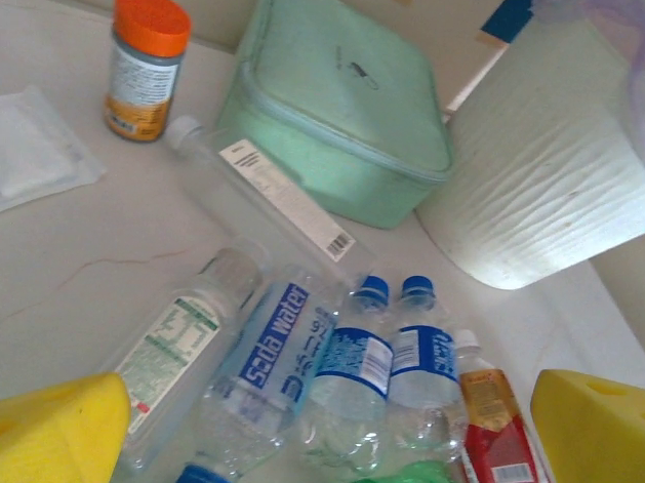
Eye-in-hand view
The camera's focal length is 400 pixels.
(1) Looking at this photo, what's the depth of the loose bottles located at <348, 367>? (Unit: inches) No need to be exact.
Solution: 11 in
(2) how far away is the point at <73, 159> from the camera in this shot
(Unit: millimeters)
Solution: 309 mm
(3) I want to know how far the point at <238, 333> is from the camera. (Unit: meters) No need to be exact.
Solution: 0.25 m
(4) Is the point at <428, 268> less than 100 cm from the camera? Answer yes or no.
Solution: yes
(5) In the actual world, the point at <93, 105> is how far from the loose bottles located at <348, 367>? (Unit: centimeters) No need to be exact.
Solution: 31 cm
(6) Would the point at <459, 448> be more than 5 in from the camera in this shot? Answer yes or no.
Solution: yes
